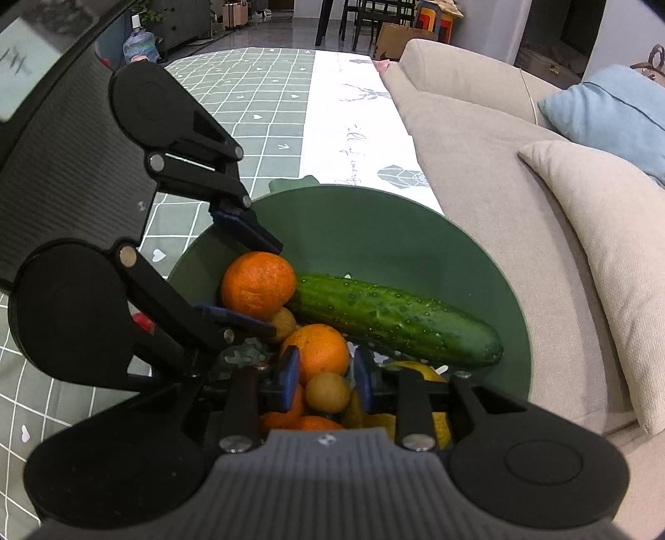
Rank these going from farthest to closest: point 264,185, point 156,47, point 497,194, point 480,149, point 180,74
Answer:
point 156,47 → point 180,74 → point 480,149 → point 497,194 → point 264,185

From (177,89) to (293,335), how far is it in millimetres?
154

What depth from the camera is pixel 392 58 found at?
1.91 meters

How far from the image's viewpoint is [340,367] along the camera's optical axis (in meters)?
0.18

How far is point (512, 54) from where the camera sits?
1.49 metres

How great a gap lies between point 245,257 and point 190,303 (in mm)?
42

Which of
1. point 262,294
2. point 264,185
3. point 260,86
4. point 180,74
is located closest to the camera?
point 262,294

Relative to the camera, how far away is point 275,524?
0.114 ft

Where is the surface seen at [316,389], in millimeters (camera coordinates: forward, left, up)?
(156, 5, -57)

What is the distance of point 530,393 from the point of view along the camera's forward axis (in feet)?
0.41

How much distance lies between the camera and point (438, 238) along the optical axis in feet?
0.64

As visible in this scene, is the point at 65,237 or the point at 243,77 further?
the point at 243,77

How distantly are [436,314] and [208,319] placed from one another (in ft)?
0.39

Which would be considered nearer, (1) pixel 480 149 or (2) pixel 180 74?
(1) pixel 480 149

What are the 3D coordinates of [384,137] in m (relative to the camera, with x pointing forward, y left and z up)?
(0.407, -0.081, 0.203)

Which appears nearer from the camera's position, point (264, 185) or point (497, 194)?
point (264, 185)

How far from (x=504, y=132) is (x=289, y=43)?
2907 mm

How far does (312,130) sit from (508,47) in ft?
7.23

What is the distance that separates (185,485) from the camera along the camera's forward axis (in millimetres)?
41

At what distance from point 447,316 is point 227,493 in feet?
0.50

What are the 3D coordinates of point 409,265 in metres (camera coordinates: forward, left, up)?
(0.214, -0.058, 0.010)

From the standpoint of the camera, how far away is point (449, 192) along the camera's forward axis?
34.2 centimetres

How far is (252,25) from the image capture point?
128.80 inches
